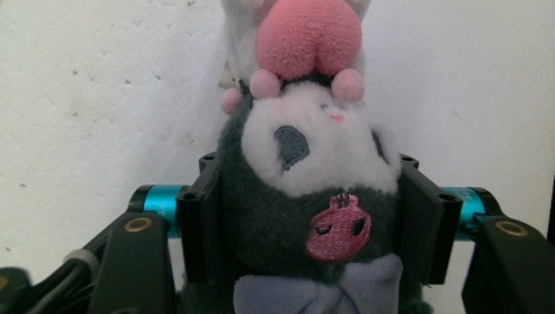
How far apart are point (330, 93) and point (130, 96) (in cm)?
10.0

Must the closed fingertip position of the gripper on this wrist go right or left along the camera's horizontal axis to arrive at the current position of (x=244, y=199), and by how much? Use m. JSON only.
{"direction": "left", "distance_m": 0.018}

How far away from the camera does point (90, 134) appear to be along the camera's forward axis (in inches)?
5.01

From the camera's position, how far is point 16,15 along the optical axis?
0.135 m

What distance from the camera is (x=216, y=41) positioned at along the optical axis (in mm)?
131

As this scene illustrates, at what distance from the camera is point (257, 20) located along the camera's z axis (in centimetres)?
7.3

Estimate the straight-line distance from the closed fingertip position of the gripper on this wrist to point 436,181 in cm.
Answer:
6.0

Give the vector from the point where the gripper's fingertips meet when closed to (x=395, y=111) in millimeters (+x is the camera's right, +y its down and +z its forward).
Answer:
(43, -28, 13)

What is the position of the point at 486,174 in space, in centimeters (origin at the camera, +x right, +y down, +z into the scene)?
(9.1, 0.8, 12.2)

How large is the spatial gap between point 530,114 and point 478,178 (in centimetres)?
3.8

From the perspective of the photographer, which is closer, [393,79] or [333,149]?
[333,149]

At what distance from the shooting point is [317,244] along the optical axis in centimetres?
6.4

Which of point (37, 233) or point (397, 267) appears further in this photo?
point (37, 233)

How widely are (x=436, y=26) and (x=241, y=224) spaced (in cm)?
12.8

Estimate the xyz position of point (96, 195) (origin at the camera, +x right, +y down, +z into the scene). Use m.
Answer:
(-0.080, 0.017, 0.124)

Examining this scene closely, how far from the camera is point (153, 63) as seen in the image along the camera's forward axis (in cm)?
13.1

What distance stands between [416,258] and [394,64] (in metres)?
0.091

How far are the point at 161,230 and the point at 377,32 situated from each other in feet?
0.405

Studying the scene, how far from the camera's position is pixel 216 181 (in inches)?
2.89

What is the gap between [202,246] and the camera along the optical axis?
0.221ft

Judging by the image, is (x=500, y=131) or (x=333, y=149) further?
(x=500, y=131)

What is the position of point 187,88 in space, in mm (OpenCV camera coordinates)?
(-41, -31, 129)

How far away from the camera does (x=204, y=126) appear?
0.416 feet

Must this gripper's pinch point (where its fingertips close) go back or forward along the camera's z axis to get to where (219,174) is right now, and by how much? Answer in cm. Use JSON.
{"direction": "back", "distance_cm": 3.7}
